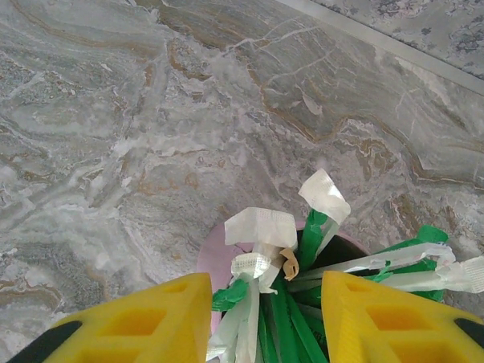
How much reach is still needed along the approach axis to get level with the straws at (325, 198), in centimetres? 4.2 cm ahead.
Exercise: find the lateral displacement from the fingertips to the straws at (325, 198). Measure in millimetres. 24 mm right to line up with the straws at (325, 198).
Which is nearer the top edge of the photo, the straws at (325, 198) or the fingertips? The straws at (325, 198) is nearer the top of the photo than the fingertips.
